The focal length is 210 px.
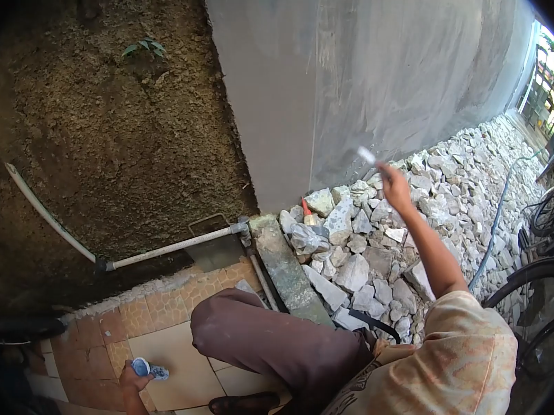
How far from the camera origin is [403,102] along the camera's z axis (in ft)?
1.881

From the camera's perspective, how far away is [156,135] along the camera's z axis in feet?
1.190

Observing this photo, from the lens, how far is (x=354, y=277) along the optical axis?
25.98 inches

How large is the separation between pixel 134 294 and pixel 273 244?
2.436ft

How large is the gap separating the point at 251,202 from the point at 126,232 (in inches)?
16.28

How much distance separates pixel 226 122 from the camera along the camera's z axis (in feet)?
1.389

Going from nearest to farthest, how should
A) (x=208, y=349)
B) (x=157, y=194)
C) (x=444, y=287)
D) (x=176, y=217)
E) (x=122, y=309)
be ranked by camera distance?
1. (x=208, y=349)
2. (x=444, y=287)
3. (x=157, y=194)
4. (x=176, y=217)
5. (x=122, y=309)

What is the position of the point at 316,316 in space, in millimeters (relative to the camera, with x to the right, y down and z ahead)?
(123, 341, 598)

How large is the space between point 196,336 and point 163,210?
0.375 meters

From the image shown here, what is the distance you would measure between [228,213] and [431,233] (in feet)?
1.930

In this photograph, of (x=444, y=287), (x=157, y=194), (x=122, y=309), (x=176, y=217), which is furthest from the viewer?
(x=122, y=309)

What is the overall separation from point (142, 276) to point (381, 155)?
1.145m

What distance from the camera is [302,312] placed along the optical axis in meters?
0.610

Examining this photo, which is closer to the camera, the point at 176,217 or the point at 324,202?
the point at 176,217

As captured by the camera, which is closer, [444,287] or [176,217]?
[444,287]

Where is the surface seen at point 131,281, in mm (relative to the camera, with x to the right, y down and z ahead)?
(-654, 331, 750)

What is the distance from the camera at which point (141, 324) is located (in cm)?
73.9

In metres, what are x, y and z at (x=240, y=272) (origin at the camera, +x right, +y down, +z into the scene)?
(-0.156, 0.280, 0.880)

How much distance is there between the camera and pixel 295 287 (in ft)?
2.135

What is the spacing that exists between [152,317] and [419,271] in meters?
1.116

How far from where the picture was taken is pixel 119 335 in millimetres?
688

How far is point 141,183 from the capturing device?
430 mm
